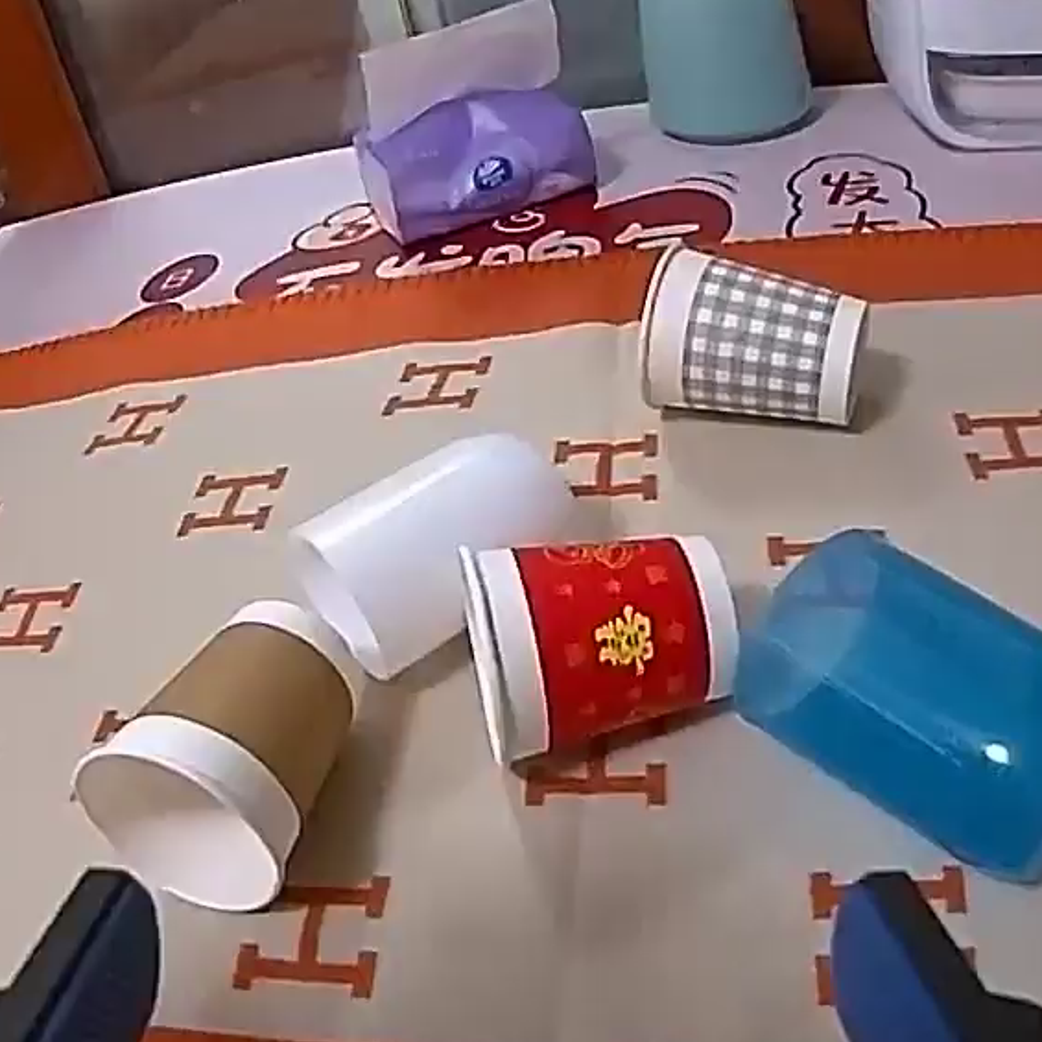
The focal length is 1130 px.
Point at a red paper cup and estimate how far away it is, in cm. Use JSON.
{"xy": [587, 642], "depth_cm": 32.4}
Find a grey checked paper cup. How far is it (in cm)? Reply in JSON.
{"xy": [731, 334], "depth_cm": 43.1}
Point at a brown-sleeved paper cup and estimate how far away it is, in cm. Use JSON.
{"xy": [198, 834], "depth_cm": 35.8}
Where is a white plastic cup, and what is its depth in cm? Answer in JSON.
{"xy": [373, 559], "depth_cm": 37.4}
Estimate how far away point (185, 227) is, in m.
0.799
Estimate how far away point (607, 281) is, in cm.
58.8
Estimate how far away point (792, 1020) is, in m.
0.278
